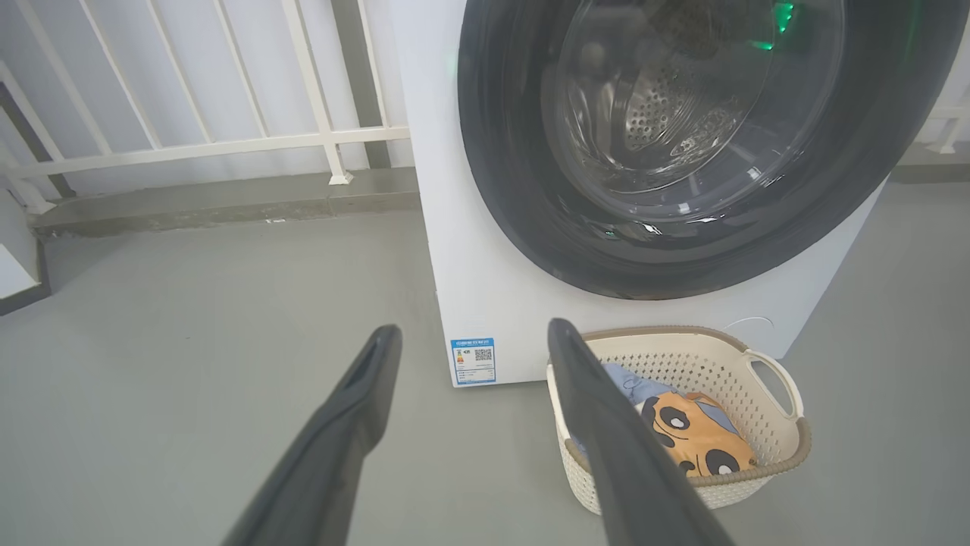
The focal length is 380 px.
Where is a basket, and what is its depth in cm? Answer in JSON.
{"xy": [688, 357], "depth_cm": 55.9}
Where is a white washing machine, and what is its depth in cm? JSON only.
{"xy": [661, 141], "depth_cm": 45.0}
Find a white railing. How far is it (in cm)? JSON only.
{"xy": [328, 137], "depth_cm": 113.8}
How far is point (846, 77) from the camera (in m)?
0.36
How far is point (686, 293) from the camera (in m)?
0.48
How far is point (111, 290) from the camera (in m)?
0.92
